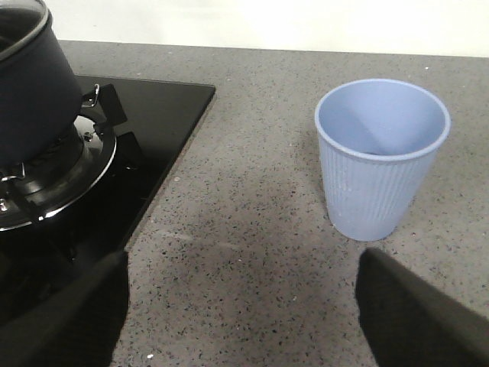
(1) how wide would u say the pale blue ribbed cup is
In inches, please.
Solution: 3.1
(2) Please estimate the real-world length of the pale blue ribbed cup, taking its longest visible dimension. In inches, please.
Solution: 4.5
